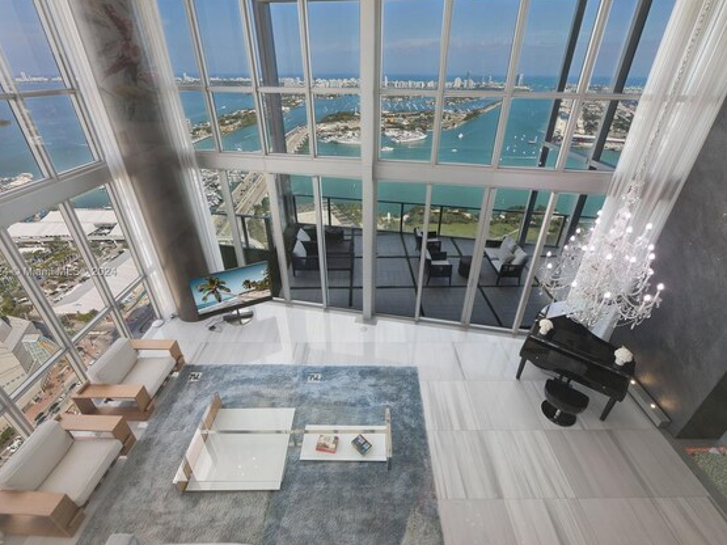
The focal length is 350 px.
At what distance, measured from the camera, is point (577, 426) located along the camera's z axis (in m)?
4.16

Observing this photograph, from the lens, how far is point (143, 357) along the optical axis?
4.87 metres

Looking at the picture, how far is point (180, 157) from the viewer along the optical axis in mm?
5218

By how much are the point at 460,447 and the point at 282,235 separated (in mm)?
4090

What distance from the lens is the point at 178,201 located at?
5321 mm

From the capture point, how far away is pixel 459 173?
4.62 metres

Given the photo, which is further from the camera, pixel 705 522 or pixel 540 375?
pixel 540 375

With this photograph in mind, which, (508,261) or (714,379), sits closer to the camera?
(714,379)

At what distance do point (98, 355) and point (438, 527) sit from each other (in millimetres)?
4756

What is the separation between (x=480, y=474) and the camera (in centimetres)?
364

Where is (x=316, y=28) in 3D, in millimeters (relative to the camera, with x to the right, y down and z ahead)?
(-569, -2959, 4208)

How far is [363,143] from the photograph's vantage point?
179 inches

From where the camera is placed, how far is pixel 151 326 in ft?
19.0

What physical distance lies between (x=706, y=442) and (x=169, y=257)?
738 centimetres

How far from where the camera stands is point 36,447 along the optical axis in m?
3.34

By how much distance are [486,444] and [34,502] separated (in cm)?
439

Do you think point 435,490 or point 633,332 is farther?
point 633,332

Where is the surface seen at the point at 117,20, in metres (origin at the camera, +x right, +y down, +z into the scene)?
(-2.87, -2.94, 4.08)

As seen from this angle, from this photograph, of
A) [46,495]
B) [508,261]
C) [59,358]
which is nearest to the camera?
[46,495]

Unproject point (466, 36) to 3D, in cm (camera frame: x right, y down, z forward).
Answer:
(117, -266, 388)

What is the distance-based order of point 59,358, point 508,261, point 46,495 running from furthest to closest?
point 508,261 > point 59,358 > point 46,495

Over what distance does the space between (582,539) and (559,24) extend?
518 centimetres

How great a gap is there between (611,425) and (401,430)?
2.56 meters
